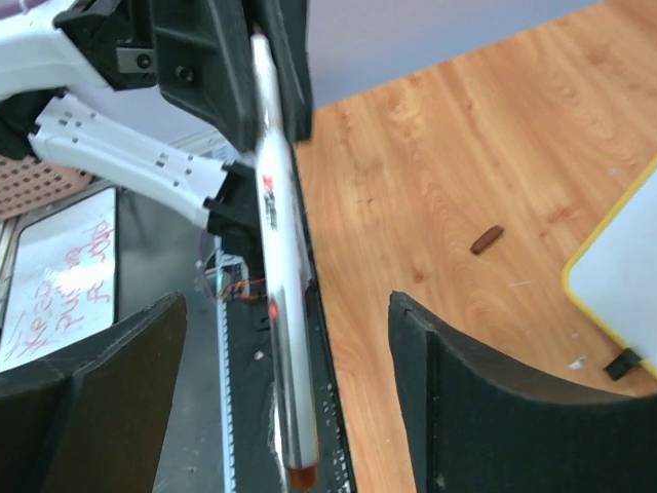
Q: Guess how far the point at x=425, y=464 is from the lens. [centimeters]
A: Approximately 10.4 cm.
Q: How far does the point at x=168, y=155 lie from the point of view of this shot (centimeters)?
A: Approximately 44.9 cm.
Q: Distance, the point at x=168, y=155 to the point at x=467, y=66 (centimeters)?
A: Approximately 46.5 cm.
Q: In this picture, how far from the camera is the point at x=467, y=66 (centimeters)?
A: Approximately 66.5 cm.
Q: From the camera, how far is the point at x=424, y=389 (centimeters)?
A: Approximately 10.5 cm.
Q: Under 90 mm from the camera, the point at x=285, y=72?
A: No.
